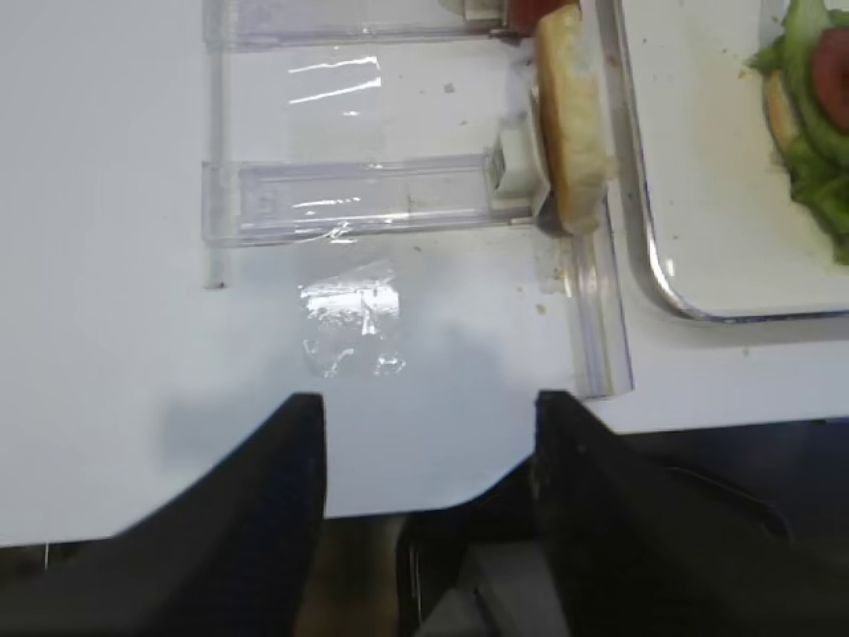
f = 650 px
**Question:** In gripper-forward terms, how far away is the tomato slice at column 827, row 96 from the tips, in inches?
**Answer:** 7.8 inches.

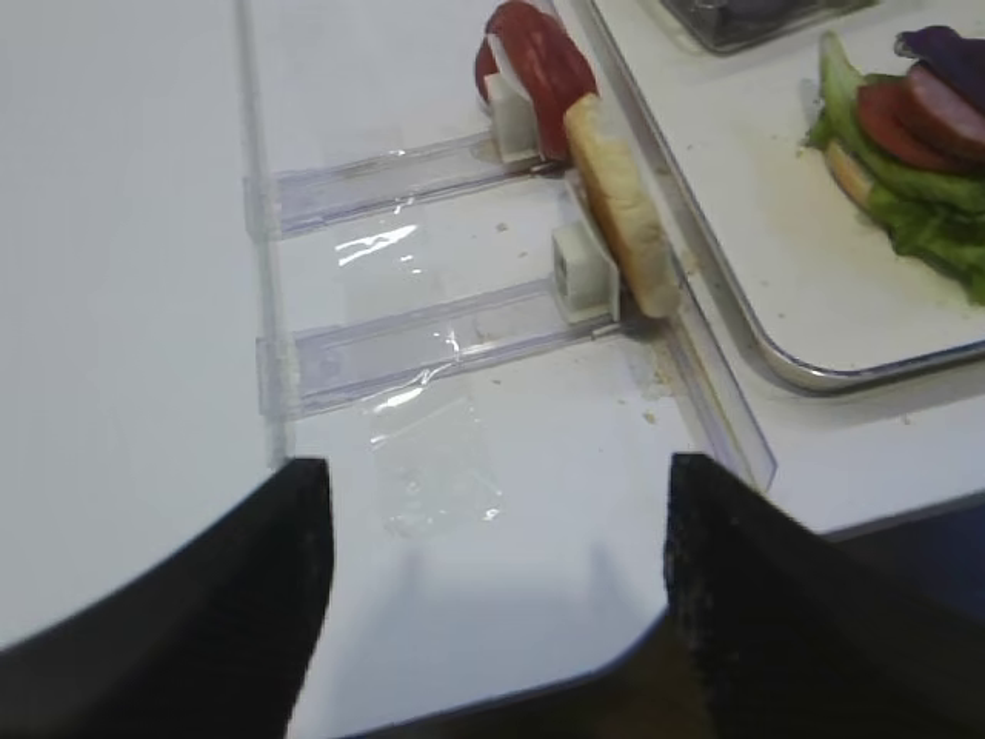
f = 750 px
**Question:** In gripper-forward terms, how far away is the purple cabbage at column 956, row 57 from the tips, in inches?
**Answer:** 8.8 inches.

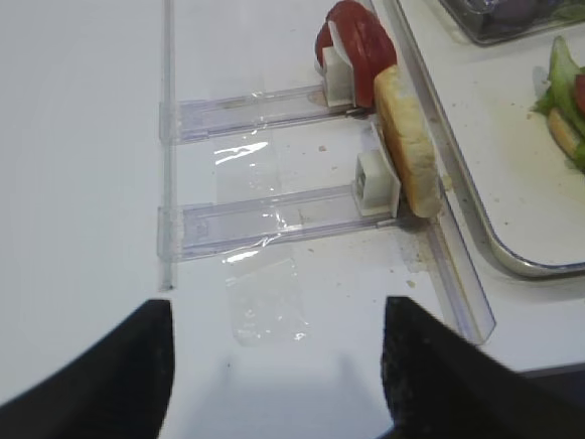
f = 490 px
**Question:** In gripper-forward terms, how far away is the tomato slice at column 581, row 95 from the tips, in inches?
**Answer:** 8.5 inches.

